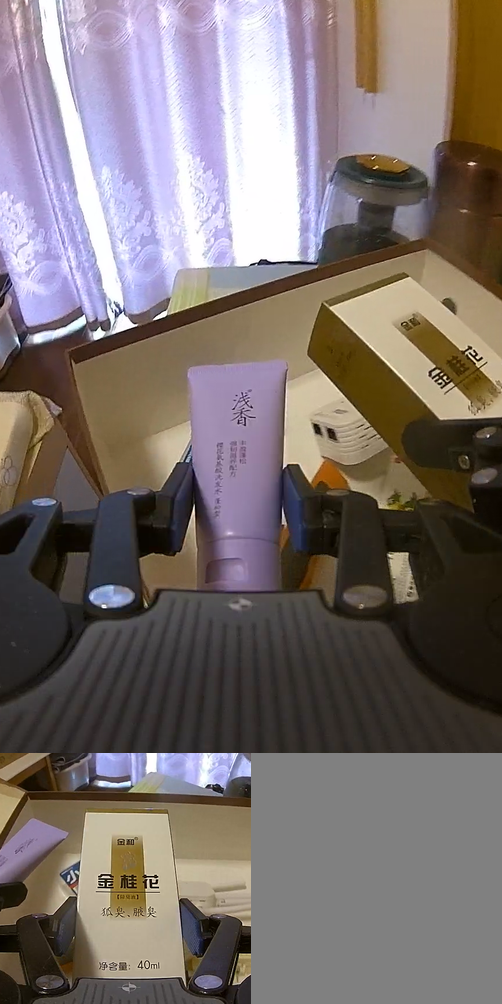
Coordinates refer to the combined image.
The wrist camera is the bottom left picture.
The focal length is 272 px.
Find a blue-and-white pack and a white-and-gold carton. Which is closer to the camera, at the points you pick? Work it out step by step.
Blue-and-white pack: pixel (70, 876), depth ≈ 34.1 cm
White-and-gold carton: pixel (128, 896), depth ≈ 13.5 cm
Comparison: 13.5 < 34.1
Closer to the camera: white-and-gold carton
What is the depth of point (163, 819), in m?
0.166
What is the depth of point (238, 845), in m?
0.365
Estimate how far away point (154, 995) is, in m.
0.054
